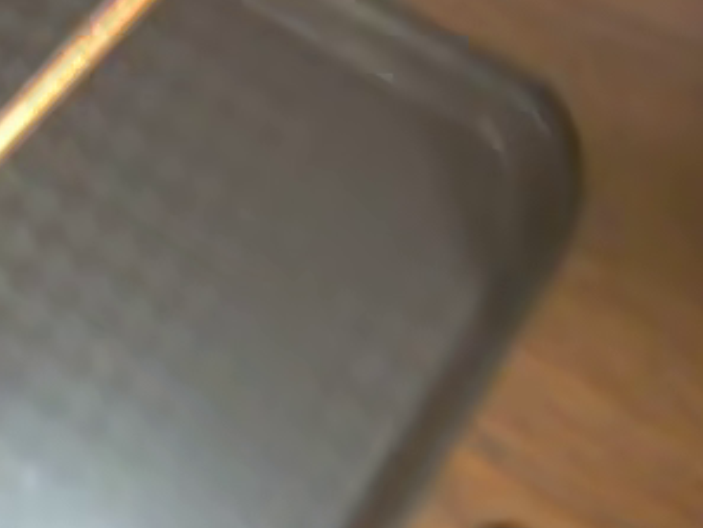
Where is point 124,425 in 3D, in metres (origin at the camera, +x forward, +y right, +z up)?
(0.266, -0.082, -0.058)

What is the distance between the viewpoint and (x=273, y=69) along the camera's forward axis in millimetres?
284

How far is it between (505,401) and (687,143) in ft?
0.358

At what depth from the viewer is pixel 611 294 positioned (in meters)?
0.280

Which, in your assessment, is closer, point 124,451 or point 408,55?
point 124,451

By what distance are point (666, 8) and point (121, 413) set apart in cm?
24.0

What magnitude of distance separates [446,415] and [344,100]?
0.117 m

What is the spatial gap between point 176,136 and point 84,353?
0.285ft

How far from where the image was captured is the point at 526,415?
0.897 ft

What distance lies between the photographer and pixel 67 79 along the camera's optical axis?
0.282m

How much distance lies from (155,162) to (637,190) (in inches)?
6.72

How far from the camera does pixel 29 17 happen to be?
11.19 inches

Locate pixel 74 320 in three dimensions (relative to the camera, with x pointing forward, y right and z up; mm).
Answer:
(270, -102, -21)

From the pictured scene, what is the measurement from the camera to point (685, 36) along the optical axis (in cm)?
29.2

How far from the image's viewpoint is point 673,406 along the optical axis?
0.276 m

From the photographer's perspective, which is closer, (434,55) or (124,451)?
(124,451)

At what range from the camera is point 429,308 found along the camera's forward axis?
0.275 m

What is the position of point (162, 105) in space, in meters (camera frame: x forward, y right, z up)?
(0.282, -0.071, 0.059)

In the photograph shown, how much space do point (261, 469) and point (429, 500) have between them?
0.059 metres

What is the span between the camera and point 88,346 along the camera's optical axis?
26.9cm
